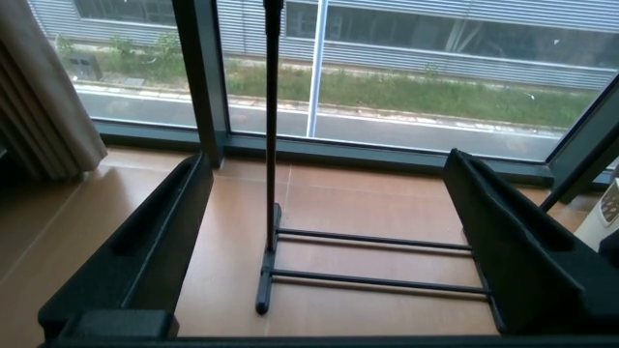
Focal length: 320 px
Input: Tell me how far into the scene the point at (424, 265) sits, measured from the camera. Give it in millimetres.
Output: approx. 1039 millimetres
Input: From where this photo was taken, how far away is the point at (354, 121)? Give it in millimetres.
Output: approx. 1427 millimetres
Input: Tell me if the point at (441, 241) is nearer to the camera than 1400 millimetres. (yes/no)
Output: yes
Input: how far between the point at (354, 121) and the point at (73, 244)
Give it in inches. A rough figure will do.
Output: approx. 45 inches
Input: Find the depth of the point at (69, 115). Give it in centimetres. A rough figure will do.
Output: approx. 100 centimetres
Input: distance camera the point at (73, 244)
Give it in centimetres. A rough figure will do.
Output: approx. 102 centimetres
